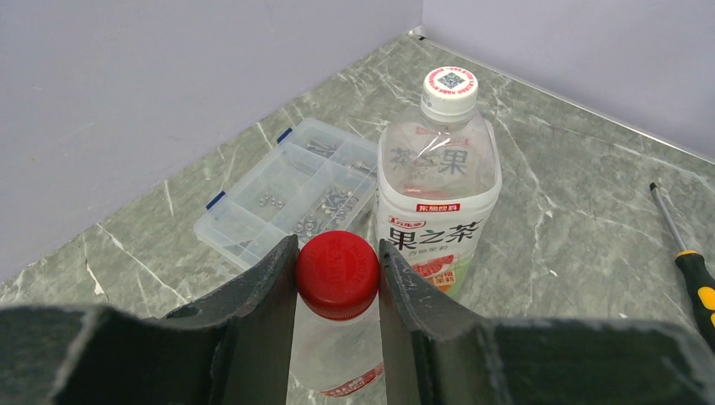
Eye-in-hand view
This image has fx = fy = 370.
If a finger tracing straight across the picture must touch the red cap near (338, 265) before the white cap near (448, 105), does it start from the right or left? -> Left.
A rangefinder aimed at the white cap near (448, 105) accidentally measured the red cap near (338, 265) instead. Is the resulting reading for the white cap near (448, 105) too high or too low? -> Too low.
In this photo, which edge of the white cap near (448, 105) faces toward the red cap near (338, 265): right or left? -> Left.
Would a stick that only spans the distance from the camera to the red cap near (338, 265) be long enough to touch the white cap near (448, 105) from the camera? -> No.
